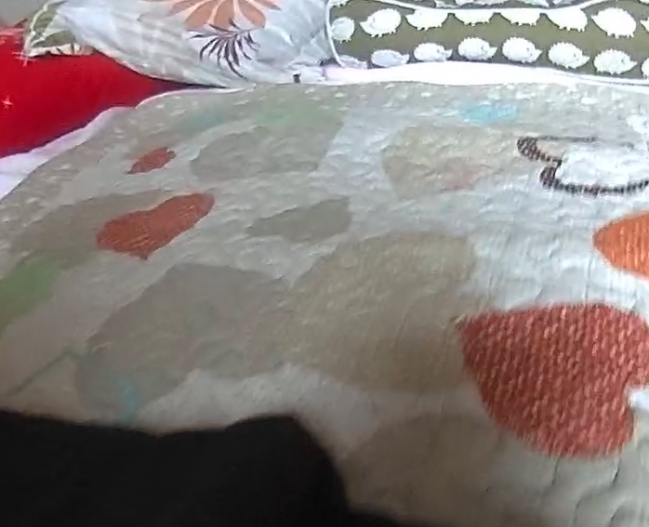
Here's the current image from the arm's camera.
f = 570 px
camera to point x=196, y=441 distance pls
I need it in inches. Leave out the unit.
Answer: 7.7
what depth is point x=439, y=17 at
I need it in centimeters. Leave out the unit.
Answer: 60.4
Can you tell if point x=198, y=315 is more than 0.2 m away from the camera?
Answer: yes
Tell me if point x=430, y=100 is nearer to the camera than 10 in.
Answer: no
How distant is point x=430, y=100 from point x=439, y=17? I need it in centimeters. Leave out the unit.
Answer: 15.3
